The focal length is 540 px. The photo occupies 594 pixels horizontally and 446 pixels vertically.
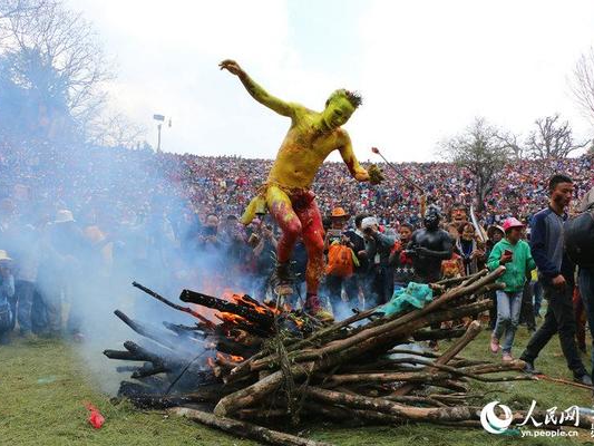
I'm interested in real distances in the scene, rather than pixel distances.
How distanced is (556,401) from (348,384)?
2.04 meters

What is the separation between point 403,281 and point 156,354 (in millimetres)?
4457

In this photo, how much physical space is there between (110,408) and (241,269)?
195 inches

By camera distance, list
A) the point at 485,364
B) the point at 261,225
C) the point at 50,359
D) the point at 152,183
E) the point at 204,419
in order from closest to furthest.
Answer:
the point at 204,419
the point at 485,364
the point at 50,359
the point at 261,225
the point at 152,183

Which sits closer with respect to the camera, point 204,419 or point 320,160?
point 204,419

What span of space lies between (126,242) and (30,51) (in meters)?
8.12

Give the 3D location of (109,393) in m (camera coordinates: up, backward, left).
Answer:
(-1.48, -4.71, 1.63)

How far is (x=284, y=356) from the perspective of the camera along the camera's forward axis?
3.86m

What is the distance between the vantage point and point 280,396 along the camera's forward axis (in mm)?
3864

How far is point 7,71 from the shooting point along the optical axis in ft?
38.0

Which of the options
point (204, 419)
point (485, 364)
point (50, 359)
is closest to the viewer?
point (204, 419)

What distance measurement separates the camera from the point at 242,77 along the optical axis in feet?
16.1

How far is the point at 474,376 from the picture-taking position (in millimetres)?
4006

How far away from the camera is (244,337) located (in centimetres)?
444

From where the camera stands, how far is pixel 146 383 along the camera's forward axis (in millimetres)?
4752

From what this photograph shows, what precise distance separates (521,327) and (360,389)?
627 cm

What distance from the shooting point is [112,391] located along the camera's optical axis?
4754 mm

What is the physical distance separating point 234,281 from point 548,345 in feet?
15.8

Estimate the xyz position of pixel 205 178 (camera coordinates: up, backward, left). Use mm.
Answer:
(2428, -29787, 5040)

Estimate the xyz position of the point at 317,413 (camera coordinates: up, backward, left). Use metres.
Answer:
(-1.38, -3.93, -0.15)

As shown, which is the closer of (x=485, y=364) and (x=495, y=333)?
(x=485, y=364)

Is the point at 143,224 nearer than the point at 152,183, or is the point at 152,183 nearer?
the point at 143,224

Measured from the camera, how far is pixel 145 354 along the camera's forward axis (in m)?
4.58
